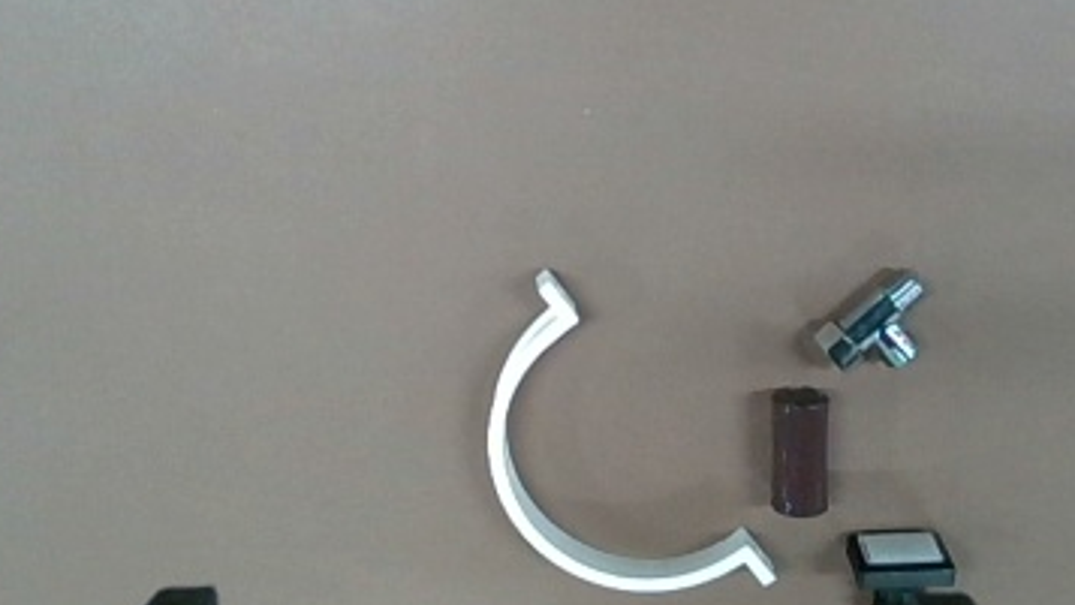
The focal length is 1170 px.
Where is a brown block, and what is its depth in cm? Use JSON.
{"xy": [802, 446], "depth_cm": 59.2}
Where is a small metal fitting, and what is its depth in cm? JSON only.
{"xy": [886, 323], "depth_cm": 59.0}
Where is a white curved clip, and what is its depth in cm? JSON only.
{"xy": [531, 513], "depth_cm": 60.3}
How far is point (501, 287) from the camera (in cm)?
59.4
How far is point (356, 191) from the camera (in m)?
0.582
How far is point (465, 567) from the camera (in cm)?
61.9
